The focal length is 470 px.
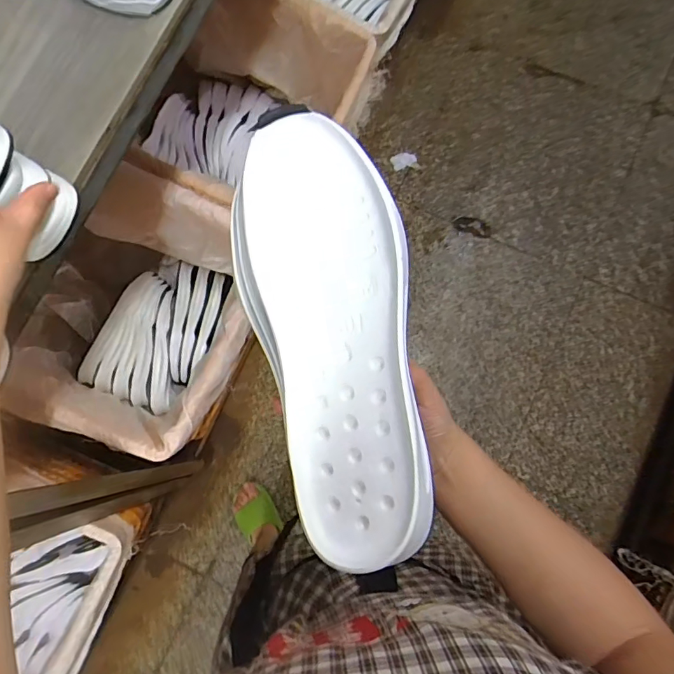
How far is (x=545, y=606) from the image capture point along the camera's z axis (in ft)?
1.136

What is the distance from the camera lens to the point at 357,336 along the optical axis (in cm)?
32.2

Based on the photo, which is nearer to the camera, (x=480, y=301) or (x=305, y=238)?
(x=305, y=238)

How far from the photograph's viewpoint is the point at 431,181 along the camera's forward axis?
1451mm

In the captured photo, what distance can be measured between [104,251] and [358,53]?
79.2 centimetres

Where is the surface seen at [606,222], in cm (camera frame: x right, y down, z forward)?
(80.0, -33.9, 140.1)

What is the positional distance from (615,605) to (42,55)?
28.11 inches

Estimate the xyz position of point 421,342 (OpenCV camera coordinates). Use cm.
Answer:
(25.3, 1.6, 141.4)

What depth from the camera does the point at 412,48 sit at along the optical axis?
5.051 ft

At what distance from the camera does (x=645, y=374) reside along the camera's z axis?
1295 mm

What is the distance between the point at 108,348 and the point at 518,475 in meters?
1.105

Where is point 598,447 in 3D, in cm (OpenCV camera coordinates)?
(70.8, 30.1, 127.9)

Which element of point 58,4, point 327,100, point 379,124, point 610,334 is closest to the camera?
point 58,4

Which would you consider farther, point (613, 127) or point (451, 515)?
point (613, 127)

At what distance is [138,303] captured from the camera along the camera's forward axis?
3.731 ft

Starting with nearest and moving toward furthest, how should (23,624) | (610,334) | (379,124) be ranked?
(23,624)
(610,334)
(379,124)

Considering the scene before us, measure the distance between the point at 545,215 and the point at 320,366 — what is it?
1305mm

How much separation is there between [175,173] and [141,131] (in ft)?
1.196

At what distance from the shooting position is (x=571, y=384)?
1.309 m

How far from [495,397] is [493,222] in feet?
1.686

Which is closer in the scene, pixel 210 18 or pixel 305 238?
pixel 305 238

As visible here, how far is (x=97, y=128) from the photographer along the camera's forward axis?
46.9 cm

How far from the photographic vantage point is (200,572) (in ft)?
4.209
